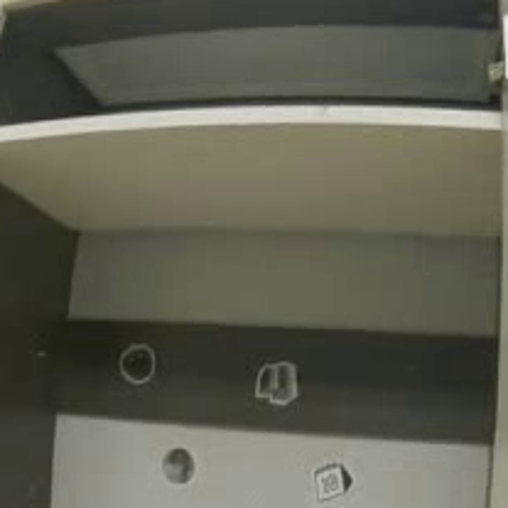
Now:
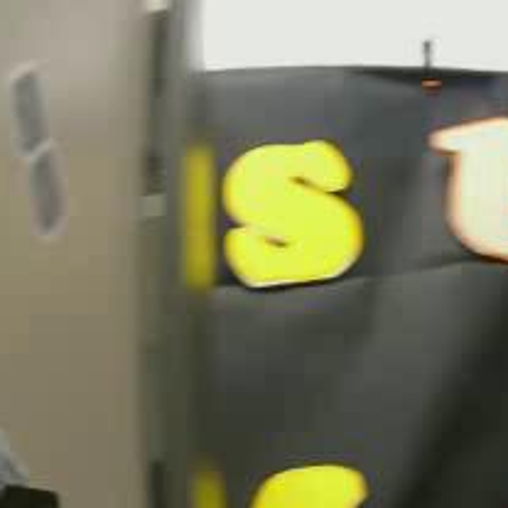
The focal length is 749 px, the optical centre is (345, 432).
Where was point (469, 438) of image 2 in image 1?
out of view
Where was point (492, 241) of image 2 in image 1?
out of view
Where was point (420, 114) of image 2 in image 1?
out of view
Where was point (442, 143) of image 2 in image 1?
out of view
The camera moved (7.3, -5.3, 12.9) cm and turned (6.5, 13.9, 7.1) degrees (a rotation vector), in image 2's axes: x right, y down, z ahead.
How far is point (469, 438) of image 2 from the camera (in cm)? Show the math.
Match in image 1: out of view, so can't triangulate
Depth ≈ 86.3 cm
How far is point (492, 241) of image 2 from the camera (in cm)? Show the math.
Match in image 1: out of view, so can't triangulate
Depth ≈ 89.4 cm
